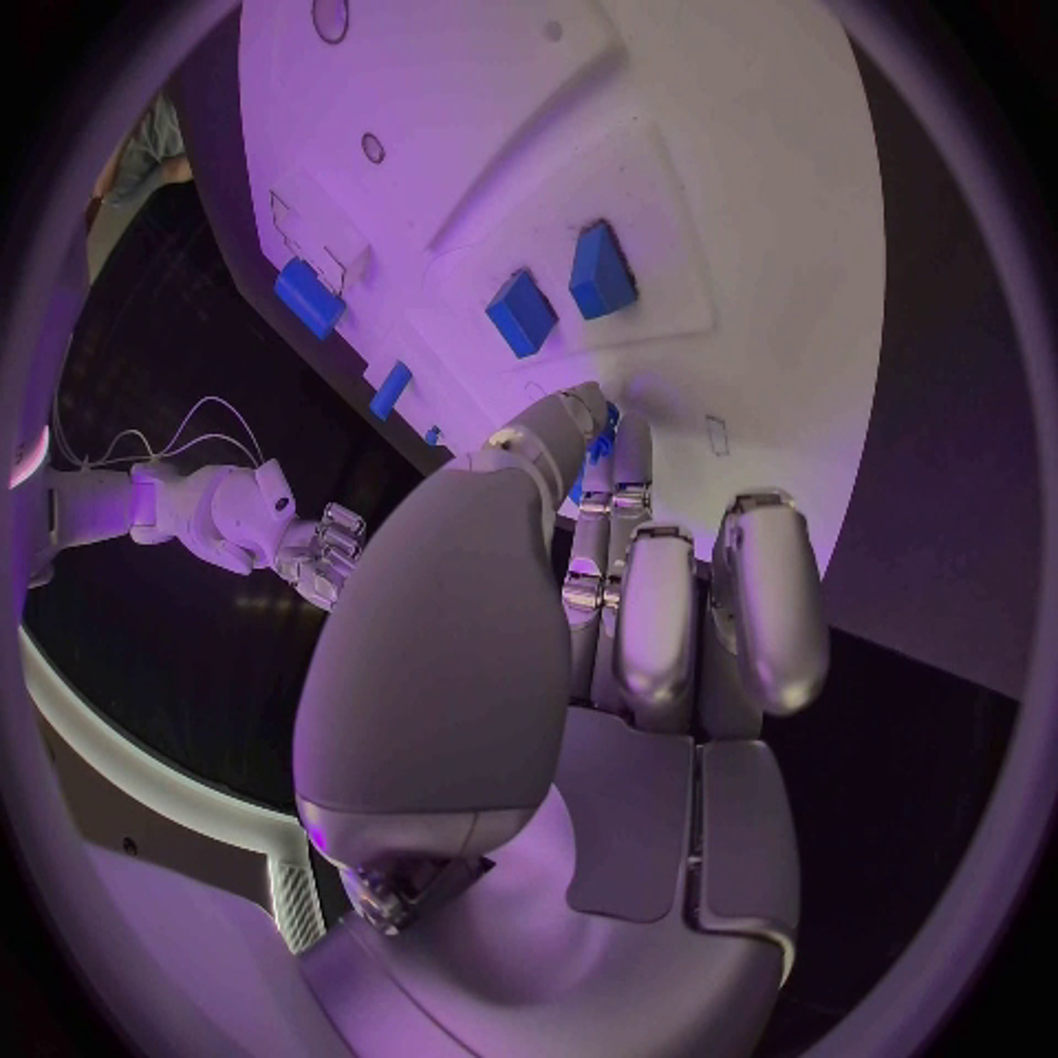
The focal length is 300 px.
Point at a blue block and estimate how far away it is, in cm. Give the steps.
Pixel: (519, 309)
Opposite edges: (504, 287), (543, 343)
Size in pixels = √((543 − 504)² + (343 − 287)²) = 68 px
Real size ≈ 2.2 cm
Distance = focal length × real size / size in pixels = 300 × 2.2 / 68 = 9.7 cm
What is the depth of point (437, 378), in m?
0.213
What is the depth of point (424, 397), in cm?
24.7
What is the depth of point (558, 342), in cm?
11.8
